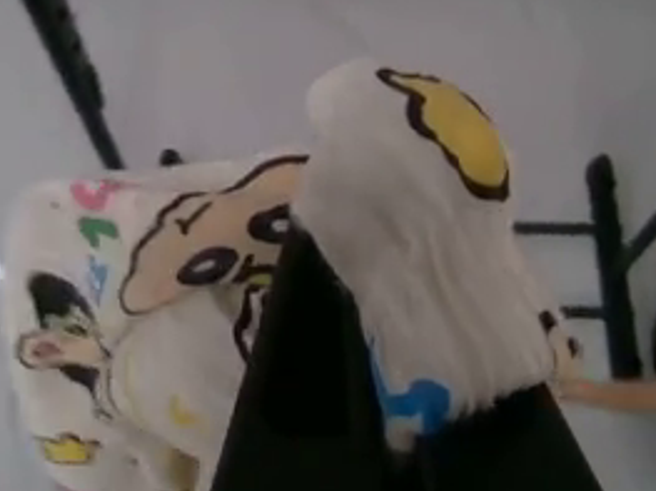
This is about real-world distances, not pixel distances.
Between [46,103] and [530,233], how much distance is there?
85.4cm

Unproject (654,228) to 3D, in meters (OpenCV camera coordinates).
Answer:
(0.445, -0.025, 1.119)

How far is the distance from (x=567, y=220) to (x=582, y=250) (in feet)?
0.18

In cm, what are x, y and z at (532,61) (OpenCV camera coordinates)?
(36.9, -33.4, 146.1)

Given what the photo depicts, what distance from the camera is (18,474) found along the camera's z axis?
1.15m

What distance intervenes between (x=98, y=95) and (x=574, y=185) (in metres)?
0.84

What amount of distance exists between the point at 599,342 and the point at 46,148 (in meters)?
0.95

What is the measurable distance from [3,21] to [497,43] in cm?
91.1

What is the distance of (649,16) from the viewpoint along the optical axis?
59.29 inches

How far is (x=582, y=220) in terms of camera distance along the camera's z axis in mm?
1342

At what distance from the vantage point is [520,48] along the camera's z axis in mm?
1473

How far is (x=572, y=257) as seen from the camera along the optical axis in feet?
4.31

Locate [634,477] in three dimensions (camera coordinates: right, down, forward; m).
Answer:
(0.437, 0.330, 1.186)

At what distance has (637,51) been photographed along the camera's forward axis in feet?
4.84

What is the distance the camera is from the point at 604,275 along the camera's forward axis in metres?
1.29

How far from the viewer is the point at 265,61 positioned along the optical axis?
1443 mm

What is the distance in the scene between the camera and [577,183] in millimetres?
1370
